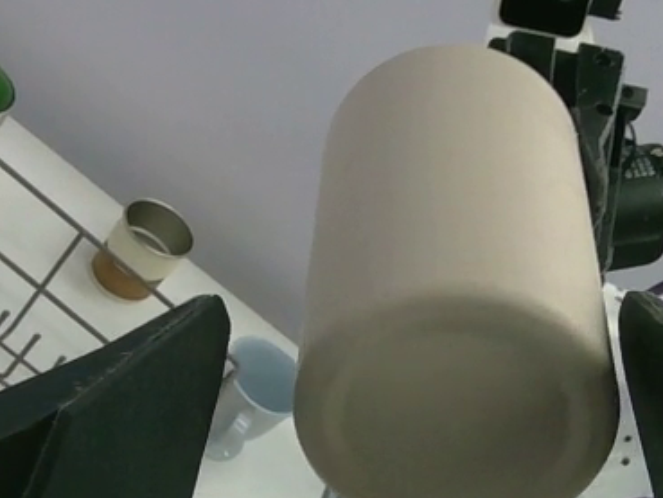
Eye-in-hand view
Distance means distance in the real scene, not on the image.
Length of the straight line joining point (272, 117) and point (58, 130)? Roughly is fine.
Roughly 27 centimeters
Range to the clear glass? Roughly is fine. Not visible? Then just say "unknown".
unknown
